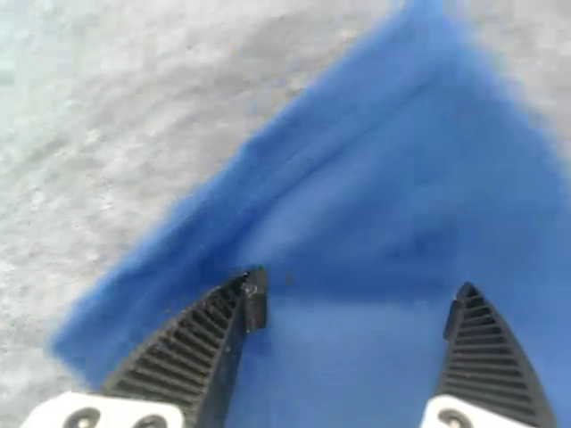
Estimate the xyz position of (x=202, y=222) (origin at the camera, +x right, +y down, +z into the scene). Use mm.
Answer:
(-32, 3, 140)

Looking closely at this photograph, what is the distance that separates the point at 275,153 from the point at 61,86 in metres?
0.077

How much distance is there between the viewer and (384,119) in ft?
0.457

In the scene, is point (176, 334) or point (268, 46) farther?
point (268, 46)

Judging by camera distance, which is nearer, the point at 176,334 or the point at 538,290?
the point at 176,334

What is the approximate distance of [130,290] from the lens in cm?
14.1

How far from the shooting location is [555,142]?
0.487 feet

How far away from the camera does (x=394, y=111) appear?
0.139 m

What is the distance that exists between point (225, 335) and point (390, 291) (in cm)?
6.8

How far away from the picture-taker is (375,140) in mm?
139

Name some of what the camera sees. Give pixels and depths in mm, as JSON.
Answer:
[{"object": "blue shirt", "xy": [401, 177], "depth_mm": 140}]

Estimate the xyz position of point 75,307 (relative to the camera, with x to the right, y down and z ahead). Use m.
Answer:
(-0.079, 0.033, 0.146)

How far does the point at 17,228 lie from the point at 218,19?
4.00 inches

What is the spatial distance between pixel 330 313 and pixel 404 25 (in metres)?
0.104

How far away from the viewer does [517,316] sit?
0.142 metres

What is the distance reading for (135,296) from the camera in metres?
0.141

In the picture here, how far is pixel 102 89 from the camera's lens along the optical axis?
0.457ft
